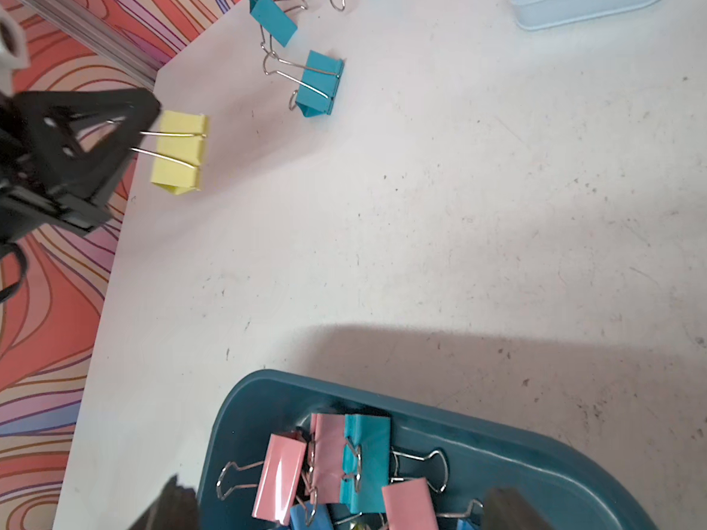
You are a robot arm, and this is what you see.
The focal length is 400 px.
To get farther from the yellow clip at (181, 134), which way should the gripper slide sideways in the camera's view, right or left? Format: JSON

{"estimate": "right"}

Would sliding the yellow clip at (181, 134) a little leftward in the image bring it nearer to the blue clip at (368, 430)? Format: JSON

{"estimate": "no"}

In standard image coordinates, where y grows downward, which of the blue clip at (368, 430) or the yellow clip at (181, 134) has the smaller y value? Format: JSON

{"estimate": "the yellow clip"}

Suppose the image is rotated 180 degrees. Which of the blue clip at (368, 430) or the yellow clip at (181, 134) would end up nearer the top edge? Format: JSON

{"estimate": "the blue clip"}

